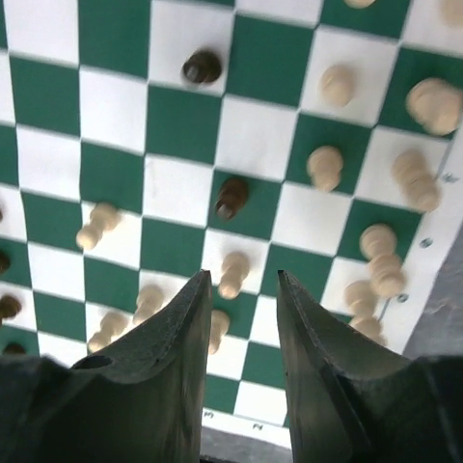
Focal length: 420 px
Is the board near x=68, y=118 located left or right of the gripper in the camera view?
left

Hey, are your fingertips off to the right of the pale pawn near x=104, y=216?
yes

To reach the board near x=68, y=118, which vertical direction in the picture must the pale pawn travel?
up

